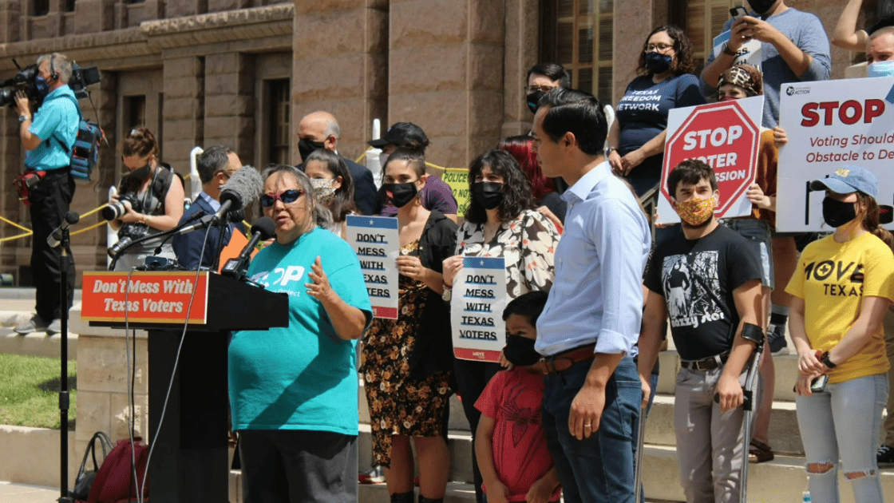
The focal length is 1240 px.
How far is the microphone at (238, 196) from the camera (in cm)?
521.9
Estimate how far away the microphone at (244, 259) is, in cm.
493.4
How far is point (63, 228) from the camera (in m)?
7.578
